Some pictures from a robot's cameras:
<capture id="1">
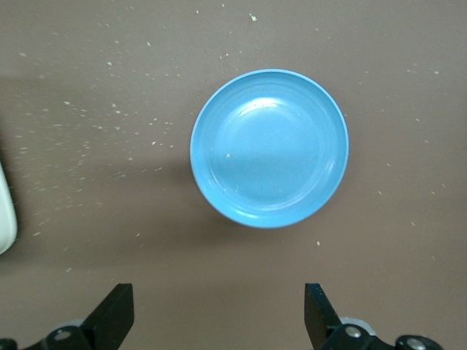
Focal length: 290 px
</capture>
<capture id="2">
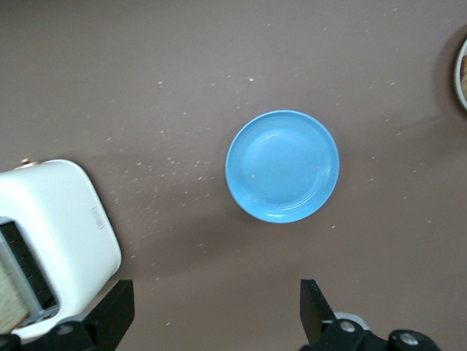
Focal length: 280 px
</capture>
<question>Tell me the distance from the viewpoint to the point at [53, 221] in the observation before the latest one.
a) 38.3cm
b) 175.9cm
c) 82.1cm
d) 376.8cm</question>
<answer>a</answer>
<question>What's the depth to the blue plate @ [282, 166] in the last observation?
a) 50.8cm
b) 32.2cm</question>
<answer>a</answer>
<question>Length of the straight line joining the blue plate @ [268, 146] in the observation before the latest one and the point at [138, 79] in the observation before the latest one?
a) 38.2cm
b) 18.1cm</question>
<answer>b</answer>
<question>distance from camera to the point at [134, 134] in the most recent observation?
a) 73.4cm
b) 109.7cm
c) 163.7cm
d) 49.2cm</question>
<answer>d</answer>
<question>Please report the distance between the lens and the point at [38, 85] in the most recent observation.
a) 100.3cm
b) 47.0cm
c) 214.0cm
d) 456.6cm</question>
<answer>b</answer>
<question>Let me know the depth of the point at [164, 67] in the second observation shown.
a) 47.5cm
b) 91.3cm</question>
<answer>a</answer>
